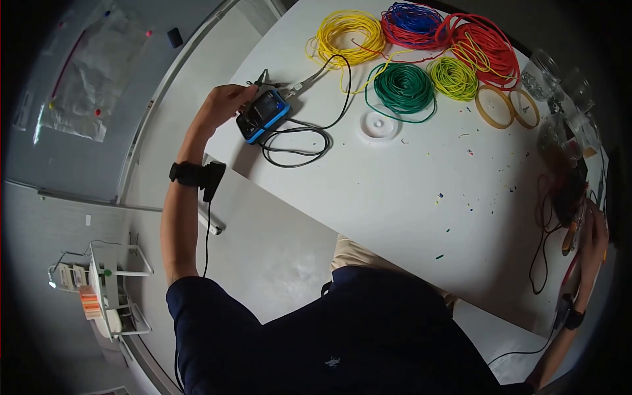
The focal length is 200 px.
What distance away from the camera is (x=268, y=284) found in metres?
1.13

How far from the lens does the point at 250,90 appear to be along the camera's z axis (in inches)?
12.78

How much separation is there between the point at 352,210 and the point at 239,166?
228 millimetres

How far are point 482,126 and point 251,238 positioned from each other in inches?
48.33

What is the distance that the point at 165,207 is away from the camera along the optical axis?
259 millimetres

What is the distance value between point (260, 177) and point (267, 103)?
0.14 m

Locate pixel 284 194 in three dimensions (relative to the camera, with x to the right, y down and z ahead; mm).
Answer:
(-48, -5, 330)

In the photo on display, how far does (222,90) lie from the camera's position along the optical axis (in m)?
0.31

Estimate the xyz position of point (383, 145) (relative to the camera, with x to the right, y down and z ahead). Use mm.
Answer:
(107, -78, 290)

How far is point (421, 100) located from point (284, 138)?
0.24m

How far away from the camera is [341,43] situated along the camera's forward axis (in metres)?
0.34

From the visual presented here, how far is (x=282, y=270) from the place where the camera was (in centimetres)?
111.8

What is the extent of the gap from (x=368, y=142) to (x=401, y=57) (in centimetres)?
19.9

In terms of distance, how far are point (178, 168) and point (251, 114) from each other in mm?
166

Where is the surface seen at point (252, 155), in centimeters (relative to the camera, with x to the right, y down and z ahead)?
(-11.4, -7.7, 36.0)

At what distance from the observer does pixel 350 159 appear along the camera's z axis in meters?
0.30

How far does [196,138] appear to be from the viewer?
0.882 feet

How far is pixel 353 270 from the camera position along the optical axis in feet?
1.51
